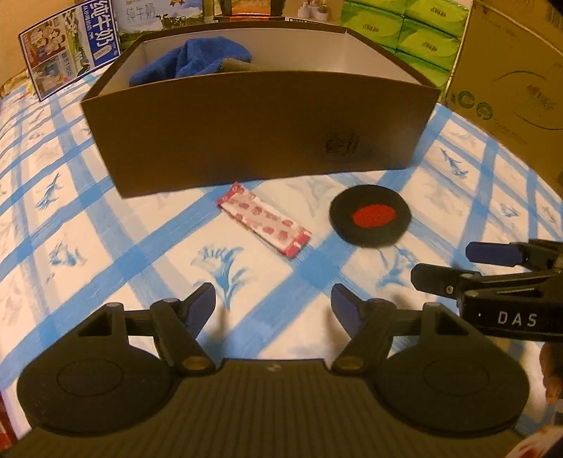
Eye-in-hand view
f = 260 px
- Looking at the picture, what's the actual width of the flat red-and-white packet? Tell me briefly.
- Maybe 1.2 in.
